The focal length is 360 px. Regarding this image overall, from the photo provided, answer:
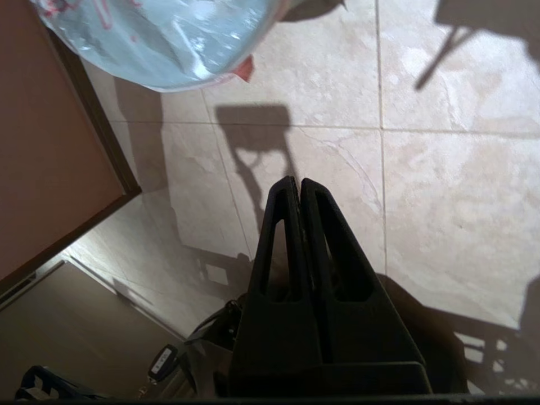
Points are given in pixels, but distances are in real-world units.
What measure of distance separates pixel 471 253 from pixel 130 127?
696 mm

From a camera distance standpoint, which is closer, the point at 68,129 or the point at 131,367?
the point at 68,129

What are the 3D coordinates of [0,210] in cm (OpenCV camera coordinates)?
(-50.9, 1.5, 67.1)

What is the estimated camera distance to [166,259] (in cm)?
105.6

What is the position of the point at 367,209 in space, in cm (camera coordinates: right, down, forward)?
(15.5, 1.1, 57.9)

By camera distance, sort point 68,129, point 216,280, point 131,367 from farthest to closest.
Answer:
point 131,367 → point 216,280 → point 68,129

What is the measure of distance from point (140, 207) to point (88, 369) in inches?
27.72

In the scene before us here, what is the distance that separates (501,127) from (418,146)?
0.316 feet

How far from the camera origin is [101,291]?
1470 mm

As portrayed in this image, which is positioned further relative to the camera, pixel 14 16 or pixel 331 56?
pixel 14 16

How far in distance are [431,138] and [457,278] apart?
24.2cm

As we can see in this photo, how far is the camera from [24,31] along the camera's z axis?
666 millimetres

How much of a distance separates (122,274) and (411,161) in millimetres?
1151

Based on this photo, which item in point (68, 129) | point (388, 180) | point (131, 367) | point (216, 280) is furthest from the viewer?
point (131, 367)

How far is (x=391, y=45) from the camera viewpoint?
1.384 ft

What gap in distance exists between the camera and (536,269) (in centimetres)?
48.6

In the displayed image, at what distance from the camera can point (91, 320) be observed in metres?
1.38

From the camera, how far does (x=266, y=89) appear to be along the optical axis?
0.55 metres

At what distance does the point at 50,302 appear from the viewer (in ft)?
4.56

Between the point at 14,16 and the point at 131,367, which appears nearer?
the point at 14,16

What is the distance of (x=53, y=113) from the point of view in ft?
2.39

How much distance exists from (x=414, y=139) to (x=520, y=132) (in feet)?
0.38

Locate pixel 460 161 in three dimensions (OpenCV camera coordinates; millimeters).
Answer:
(243, -53, 456)
